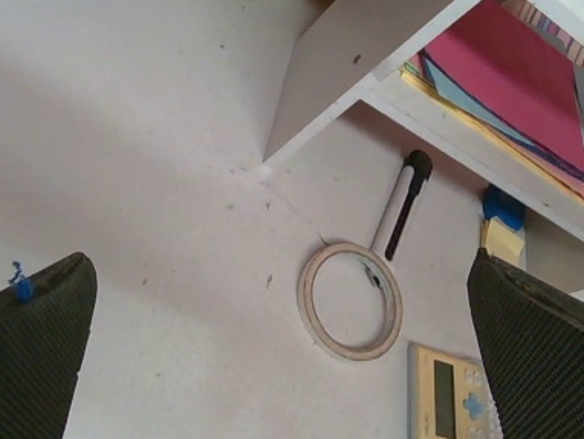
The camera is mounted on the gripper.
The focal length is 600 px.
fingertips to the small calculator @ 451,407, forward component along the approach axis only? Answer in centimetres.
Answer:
Around 9.2 centimetres to go.
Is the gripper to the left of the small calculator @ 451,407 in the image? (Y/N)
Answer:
Y
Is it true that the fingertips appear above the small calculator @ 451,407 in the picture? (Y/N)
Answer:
Y.
